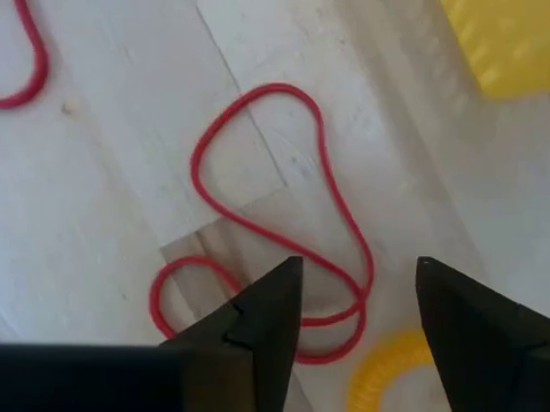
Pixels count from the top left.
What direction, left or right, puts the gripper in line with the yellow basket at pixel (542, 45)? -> Right
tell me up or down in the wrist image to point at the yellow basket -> Up
